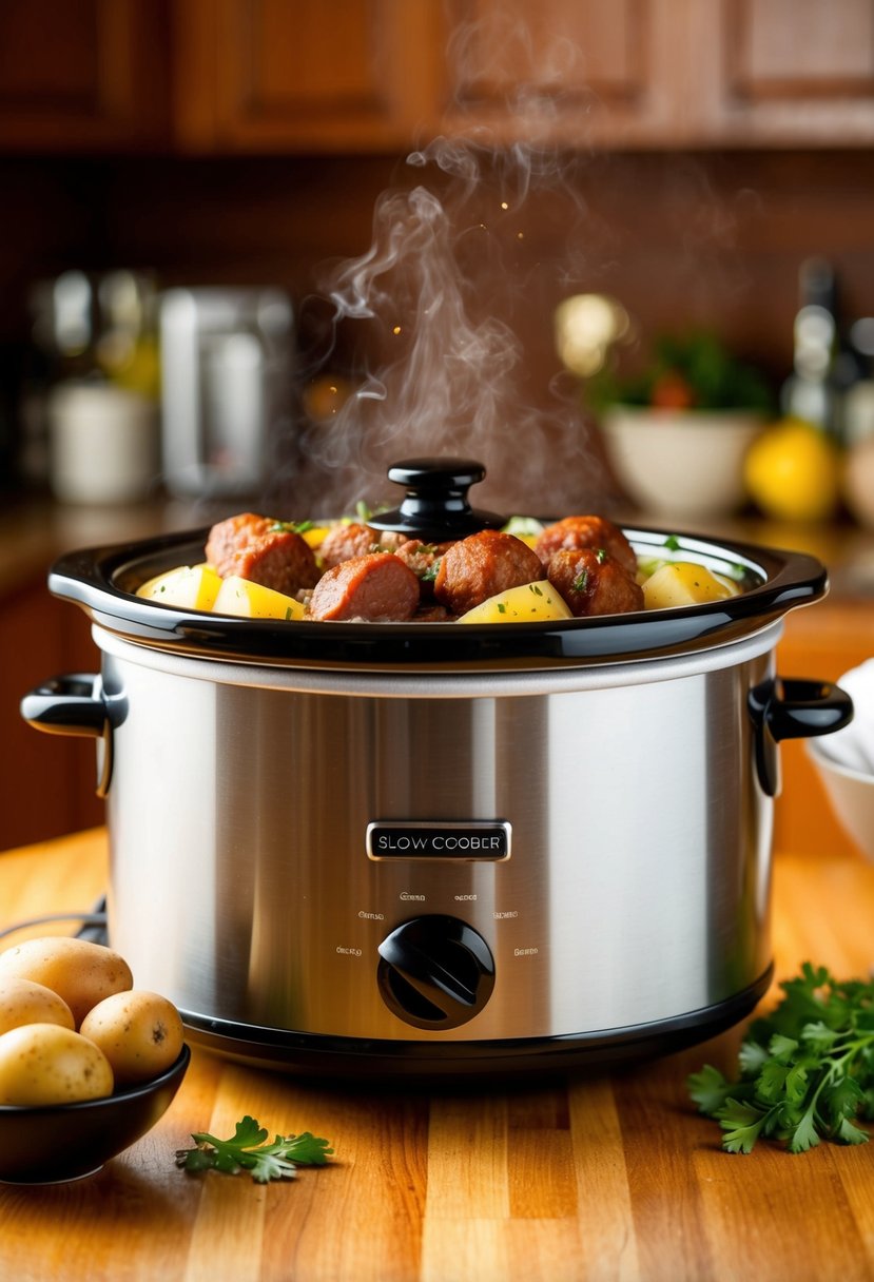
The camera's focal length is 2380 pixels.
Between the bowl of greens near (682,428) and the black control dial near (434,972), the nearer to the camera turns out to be the black control dial.
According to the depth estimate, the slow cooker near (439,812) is 105.0 centimeters from the camera.
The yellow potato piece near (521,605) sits 111.1 centimeters from the camera.
